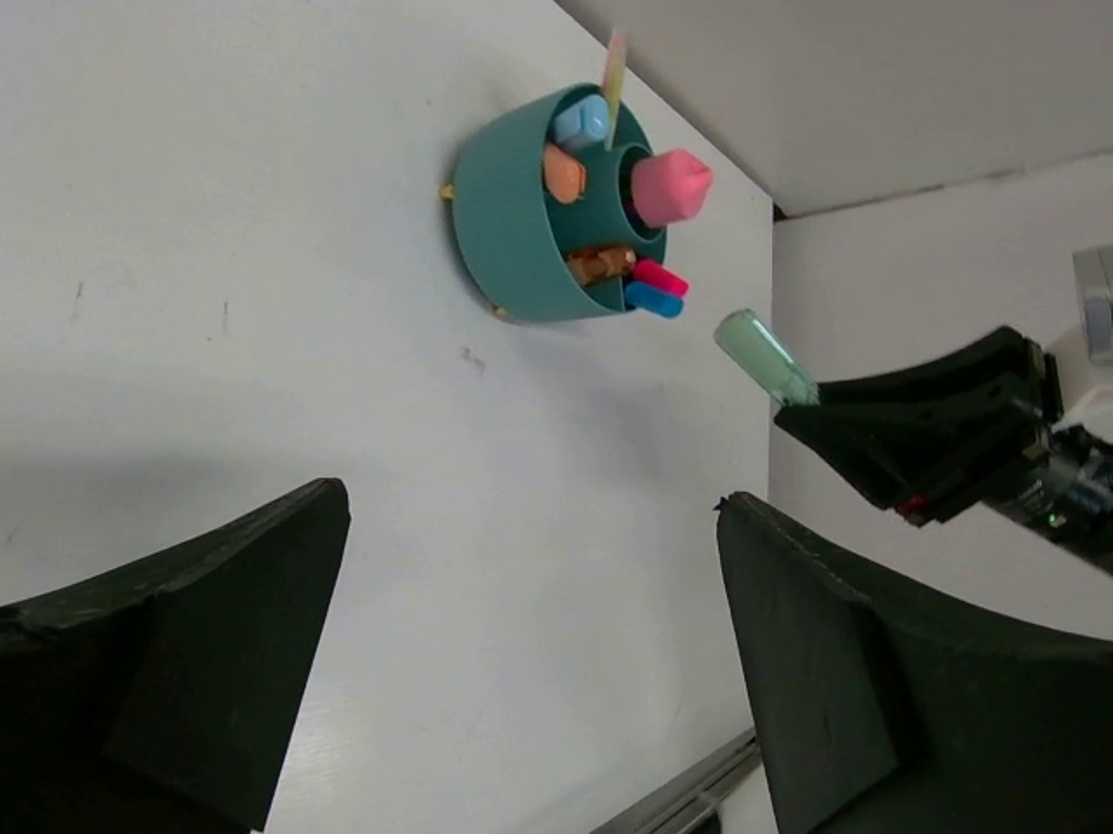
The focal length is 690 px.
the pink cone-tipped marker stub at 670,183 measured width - 5 cm
